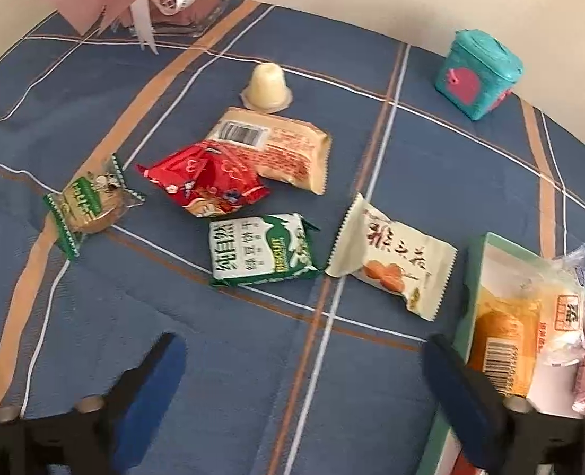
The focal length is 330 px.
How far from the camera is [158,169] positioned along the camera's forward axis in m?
0.190

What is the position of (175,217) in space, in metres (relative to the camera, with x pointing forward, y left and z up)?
(0.235, 0.088, 0.016)

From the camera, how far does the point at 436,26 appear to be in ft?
1.134

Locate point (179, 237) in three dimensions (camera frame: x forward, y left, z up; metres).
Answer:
(0.228, 0.082, 0.001)

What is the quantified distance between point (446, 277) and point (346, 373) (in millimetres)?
101

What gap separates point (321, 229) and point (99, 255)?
0.170m

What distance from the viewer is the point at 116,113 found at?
0.273m

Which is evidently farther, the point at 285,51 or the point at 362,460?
the point at 285,51

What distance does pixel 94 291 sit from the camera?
20.3 centimetres

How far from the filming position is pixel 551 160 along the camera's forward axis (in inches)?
12.59

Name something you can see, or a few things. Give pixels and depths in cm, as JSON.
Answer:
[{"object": "teal box", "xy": [478, 81], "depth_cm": 28.5}, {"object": "green-and-white packet", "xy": [261, 251], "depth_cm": 20.5}, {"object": "jelly cup", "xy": [268, 89], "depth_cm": 27.2}, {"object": "orange-beige packet", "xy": [278, 147], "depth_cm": 23.1}, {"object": "green-wrapped cookie", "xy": [93, 203], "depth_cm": 21.0}, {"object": "white packet", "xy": [392, 264], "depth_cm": 21.7}]

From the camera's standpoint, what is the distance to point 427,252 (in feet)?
0.747

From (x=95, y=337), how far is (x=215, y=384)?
9.1cm

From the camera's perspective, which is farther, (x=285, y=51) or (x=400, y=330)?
(x=285, y=51)

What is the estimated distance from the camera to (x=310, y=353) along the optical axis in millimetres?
204

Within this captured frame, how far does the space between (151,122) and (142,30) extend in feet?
0.371

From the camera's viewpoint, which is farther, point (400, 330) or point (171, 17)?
point (171, 17)

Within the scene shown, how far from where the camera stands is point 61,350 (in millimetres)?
181
